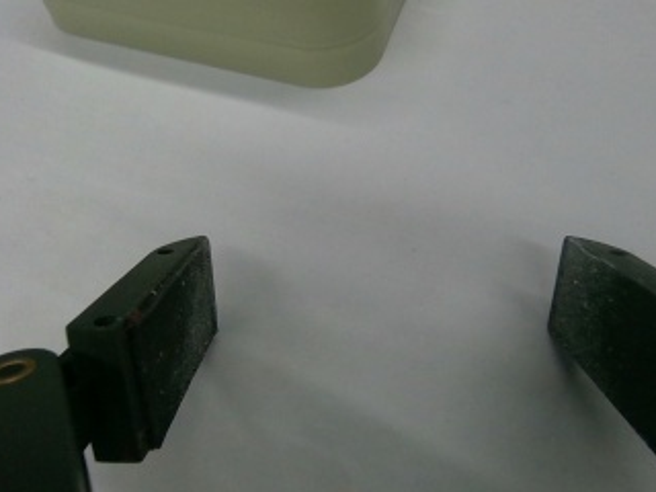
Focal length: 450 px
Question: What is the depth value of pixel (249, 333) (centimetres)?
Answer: ~10.4 cm

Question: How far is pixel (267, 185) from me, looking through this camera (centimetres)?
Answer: ~12.3 cm

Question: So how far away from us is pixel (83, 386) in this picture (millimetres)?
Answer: ~62 mm

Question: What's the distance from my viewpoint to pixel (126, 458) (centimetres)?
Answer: ~6.5 cm

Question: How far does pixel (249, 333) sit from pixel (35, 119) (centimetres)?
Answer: ~9.9 cm

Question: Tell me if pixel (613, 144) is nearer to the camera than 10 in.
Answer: Yes

